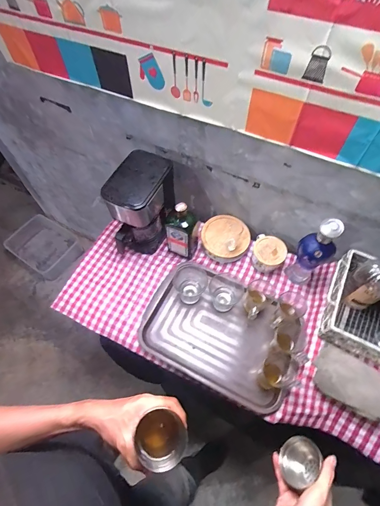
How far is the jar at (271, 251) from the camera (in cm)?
88.0
